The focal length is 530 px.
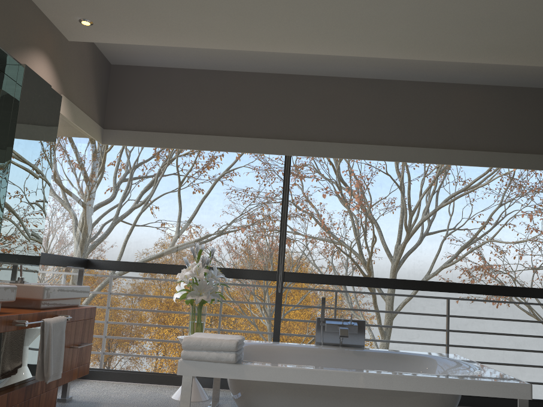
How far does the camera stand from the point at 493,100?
5.07 m

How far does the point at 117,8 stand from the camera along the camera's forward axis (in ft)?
12.2

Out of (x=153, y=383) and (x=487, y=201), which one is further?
(x=487, y=201)

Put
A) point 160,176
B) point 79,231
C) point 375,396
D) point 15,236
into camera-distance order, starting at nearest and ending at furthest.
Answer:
point 375,396 < point 15,236 < point 79,231 < point 160,176

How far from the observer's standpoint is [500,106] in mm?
5059

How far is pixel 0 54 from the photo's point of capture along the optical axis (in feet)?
11.4

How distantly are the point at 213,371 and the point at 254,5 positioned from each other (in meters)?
2.34

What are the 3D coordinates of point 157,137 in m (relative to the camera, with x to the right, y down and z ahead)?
(-1.09, -0.63, 5.13)

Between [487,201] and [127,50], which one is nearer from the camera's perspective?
[127,50]

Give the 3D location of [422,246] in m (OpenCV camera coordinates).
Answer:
(1.92, 0.55, 6.67)

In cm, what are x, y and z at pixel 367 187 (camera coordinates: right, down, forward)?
(302, -52, 1666)

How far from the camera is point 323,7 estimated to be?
11.5 ft

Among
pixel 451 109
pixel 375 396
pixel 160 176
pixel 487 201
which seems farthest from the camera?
pixel 160 176

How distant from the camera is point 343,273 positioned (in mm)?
6578

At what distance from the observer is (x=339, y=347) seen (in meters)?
4.14

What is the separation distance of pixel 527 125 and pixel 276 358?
3241mm

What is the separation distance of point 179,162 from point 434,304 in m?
3.89

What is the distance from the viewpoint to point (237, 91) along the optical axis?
519 centimetres

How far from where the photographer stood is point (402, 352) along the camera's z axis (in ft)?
13.3

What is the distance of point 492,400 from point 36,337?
12.5 ft

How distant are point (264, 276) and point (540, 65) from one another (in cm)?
290

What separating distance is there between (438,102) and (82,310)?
3.66 m

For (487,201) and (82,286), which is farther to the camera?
(487,201)
